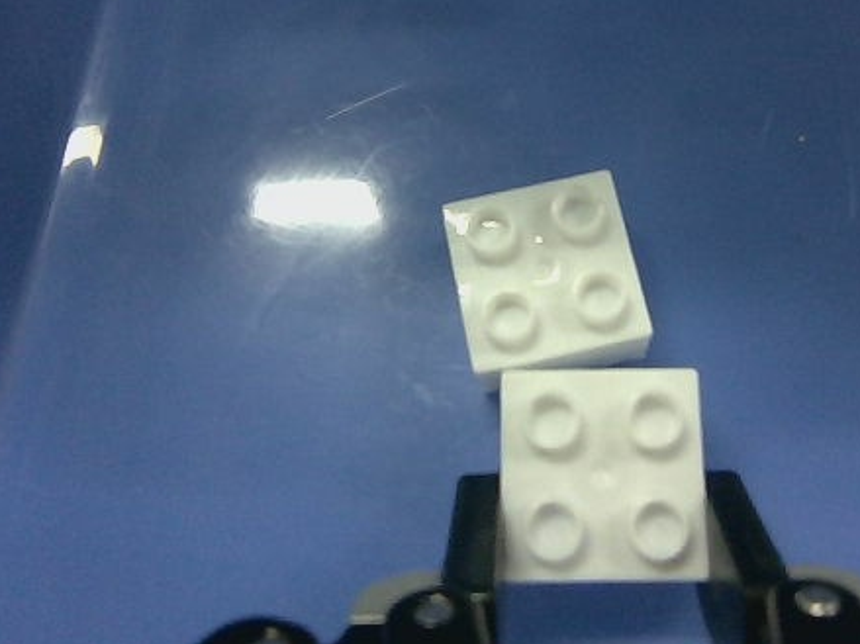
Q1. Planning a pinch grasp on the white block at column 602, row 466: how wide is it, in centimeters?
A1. 3.1 centimetres

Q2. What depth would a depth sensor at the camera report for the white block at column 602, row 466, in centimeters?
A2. 14.2 centimetres

